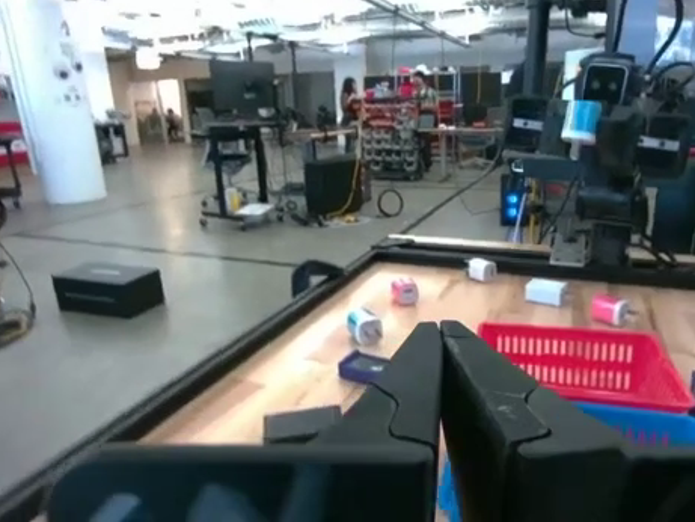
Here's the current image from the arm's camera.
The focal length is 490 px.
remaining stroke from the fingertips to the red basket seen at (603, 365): 28.1 cm
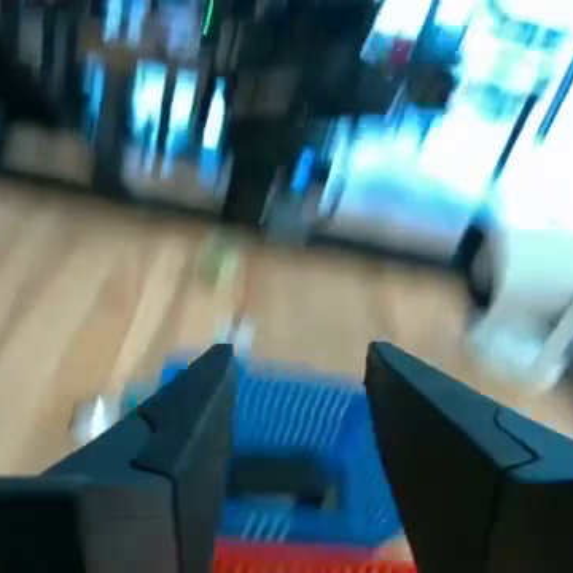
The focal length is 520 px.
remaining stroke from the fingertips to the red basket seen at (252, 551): 9.7 cm
